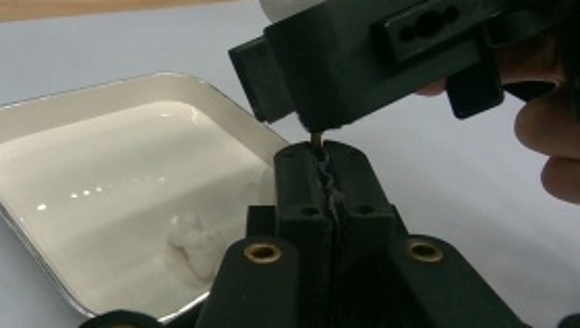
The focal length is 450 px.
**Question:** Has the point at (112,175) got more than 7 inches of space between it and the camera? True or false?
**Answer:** true

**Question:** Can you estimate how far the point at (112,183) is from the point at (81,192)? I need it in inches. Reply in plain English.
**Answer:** Going straight from the point at (81,192) to the point at (112,183) covers 0.6 inches.

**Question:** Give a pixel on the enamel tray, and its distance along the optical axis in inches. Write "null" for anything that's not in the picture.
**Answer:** (30,125), 9.4 inches

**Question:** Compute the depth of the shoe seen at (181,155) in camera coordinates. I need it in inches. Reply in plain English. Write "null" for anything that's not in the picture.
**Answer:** null

